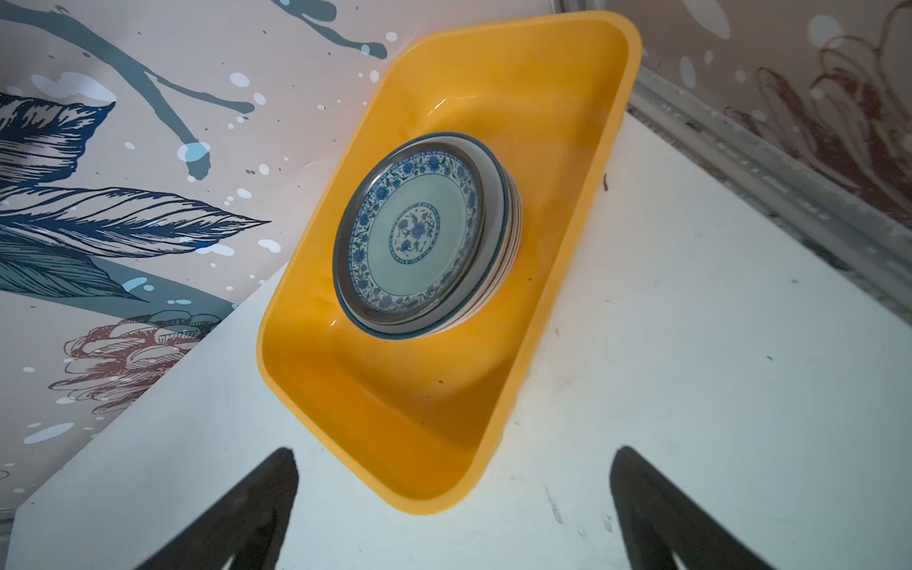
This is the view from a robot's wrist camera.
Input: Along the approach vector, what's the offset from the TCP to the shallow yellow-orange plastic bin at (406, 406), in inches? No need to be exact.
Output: Roughly 6 in.
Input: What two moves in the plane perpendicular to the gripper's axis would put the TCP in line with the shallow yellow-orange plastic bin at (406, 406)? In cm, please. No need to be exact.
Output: 4 cm to the left, 13 cm down.
